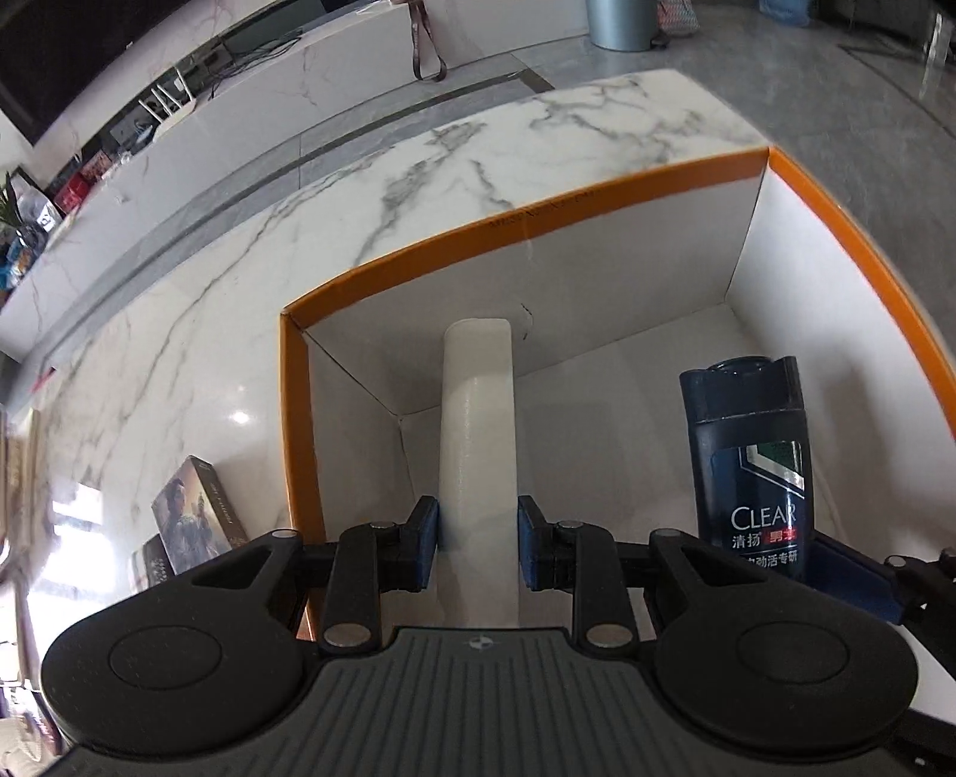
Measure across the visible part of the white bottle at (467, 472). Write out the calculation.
True size ≈ 2.5 cm
Endpoints: (439, 472), (516, 472)
Apparent size = 516 − 439 = 77 px
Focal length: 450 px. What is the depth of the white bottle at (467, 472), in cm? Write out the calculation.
Distance from the camera = focal length × true size / apparent size = 450 × 2.5 / 77 = 14.6 cm
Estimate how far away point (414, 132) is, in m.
1.083
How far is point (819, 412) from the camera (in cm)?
17.8
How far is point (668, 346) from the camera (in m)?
0.241
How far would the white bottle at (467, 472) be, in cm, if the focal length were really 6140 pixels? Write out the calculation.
Distance from the camera = focal length × true size / apparent size = 6140 × 2.5 / 77 = 199.4 cm
